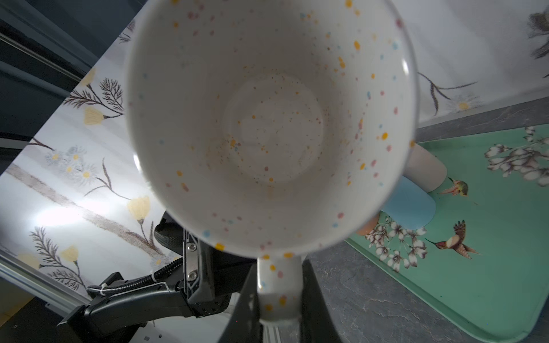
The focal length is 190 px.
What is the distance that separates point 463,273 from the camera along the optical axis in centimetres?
28.5

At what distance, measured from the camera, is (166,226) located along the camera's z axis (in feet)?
0.812

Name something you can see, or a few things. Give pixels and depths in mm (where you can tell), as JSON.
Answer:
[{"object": "handle", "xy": [279, 288], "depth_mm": 72}, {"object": "beige cup", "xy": [428, 169], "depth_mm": 397}, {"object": "tray", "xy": [490, 267], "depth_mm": 264}, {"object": "blue cup", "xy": [410, 204], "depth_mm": 363}, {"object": "mug", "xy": [267, 119]}]

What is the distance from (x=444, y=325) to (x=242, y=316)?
1.172ft

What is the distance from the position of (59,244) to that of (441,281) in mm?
993

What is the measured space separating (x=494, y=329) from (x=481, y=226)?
0.425 feet

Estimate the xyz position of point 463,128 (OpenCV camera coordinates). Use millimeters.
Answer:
(413, -76, 438)

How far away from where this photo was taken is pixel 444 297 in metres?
0.289

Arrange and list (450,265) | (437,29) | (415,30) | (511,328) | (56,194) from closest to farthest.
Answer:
1. (511,328)
2. (450,265)
3. (437,29)
4. (415,30)
5. (56,194)

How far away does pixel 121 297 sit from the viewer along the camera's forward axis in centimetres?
28.3

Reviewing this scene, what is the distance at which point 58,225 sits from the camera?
609 mm

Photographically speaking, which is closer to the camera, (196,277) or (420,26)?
(196,277)

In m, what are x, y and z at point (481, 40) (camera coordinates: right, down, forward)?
(0.380, -0.220, 0.367)

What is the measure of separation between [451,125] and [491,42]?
0.169m

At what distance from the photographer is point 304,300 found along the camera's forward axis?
0.079m

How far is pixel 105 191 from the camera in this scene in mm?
635

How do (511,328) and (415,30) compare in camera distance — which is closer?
(511,328)

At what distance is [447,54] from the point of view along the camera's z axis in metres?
0.423
